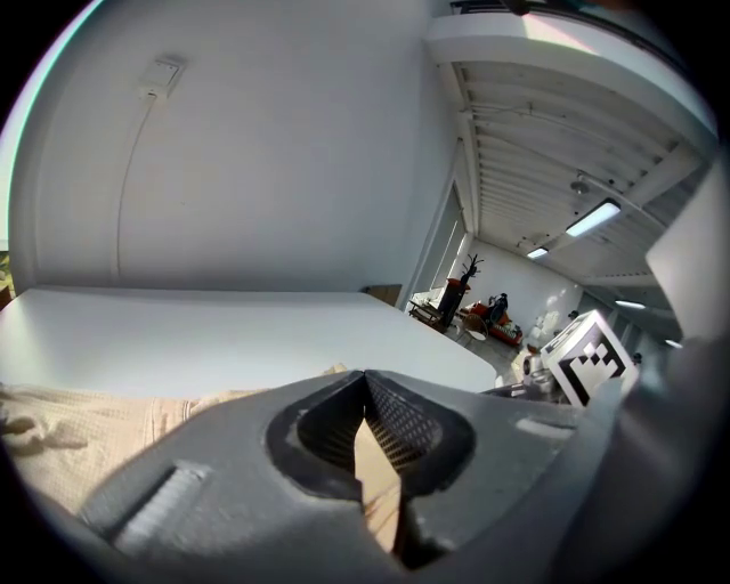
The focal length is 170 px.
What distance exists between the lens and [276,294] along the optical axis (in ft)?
1.616

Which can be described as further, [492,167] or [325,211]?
[492,167]

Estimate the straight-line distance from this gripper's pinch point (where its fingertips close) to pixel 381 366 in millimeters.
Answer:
250

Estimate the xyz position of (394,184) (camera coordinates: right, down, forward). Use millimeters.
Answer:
(170, -598, 893)

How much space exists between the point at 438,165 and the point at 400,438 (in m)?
1.757

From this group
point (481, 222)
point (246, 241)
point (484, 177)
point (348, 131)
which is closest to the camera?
point (246, 241)

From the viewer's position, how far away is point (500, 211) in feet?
9.686

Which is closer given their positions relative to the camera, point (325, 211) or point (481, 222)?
point (325, 211)

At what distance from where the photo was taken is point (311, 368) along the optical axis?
0.894 feet

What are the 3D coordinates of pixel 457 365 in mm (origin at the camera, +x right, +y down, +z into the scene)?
(254, 211, 411)

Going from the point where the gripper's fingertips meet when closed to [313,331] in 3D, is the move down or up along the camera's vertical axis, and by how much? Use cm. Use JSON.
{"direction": "down", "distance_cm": 4.6}

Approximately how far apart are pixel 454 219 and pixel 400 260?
2.545m

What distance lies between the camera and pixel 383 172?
2.588 ft

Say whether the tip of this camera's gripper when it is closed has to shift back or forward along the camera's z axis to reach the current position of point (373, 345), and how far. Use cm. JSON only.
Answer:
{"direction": "forward", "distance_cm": 29.3}

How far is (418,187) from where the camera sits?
1.120 m

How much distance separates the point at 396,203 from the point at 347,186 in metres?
0.435

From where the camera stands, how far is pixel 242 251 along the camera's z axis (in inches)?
17.98

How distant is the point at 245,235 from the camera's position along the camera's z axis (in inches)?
17.58

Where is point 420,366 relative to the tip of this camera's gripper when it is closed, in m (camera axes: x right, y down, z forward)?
(0.122, 0.129, 0.258)

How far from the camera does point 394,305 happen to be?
1.585m

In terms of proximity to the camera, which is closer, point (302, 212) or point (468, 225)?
point (302, 212)

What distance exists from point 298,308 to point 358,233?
1.757ft

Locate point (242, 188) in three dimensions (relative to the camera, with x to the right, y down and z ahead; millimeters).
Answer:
(-343, -281, 385)

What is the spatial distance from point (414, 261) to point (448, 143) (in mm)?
1223

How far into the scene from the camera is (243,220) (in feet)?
1.394

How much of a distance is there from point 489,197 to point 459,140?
1.930m

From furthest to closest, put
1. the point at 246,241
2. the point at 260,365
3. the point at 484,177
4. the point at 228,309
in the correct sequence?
the point at 484,177 > the point at 246,241 > the point at 228,309 > the point at 260,365
